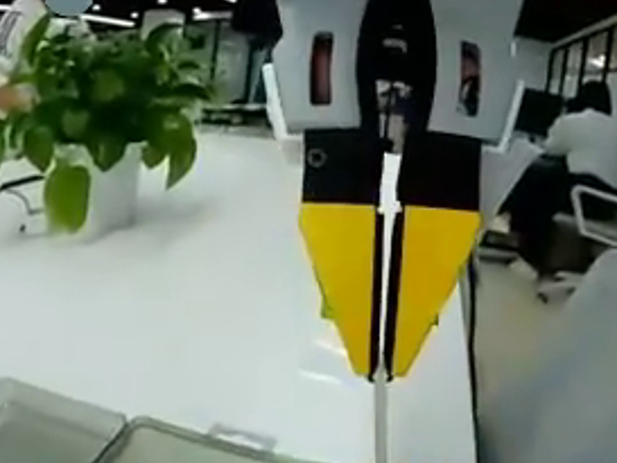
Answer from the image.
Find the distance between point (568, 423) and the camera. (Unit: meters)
I'd estimate 0.241 m.
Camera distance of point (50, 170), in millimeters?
I'd estimate 563 mm.
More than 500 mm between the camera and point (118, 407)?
No
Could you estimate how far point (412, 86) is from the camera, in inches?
I'd say 5.6 in.
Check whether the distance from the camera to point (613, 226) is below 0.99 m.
No
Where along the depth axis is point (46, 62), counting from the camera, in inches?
Point (46, 62) sits about 22.6 in away.
